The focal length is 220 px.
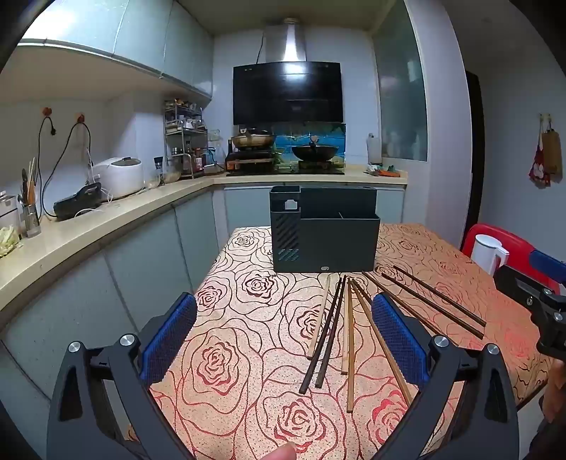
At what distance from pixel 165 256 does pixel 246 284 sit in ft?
1.862

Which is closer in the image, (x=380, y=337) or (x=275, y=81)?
(x=380, y=337)

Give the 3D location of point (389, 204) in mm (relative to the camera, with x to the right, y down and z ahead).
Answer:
(651, -184, 1212)

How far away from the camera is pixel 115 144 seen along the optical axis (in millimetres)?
971

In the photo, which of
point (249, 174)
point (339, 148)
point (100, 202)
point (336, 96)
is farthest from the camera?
point (339, 148)

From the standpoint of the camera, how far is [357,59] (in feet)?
4.317

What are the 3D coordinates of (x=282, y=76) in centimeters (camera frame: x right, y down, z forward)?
(-0.1, -120.1, 134.5)

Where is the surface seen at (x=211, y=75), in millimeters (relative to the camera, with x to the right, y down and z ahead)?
(-615, -1365, 1434)

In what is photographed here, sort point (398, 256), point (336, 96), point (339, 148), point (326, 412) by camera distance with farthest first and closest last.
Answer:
point (339, 148)
point (336, 96)
point (398, 256)
point (326, 412)

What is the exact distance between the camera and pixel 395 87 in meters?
1.085

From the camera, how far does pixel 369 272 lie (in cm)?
41.7

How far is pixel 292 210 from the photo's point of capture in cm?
39.7

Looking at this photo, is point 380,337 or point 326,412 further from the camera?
point 380,337

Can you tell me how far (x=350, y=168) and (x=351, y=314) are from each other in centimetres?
155.0

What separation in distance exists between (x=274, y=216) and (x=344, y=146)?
1.492 m

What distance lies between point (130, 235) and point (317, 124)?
1.537 meters

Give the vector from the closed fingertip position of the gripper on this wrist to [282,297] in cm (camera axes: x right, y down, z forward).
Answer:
(0.1, 7.1, 22.7)

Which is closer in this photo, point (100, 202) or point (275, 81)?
point (100, 202)

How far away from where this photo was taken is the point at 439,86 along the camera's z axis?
688 mm

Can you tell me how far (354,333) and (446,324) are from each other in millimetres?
159

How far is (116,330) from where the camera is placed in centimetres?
47.1

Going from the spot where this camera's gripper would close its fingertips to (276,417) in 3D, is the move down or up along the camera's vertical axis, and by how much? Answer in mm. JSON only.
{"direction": "down", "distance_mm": 146}

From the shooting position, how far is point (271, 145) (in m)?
1.435

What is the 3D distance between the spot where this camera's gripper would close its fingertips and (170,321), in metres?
0.070

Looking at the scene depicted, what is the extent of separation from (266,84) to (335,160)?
81.7 centimetres

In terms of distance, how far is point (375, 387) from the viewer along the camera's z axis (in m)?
0.182

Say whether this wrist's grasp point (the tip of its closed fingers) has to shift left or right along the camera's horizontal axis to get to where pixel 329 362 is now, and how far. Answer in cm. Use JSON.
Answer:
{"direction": "right", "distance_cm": 5.7}
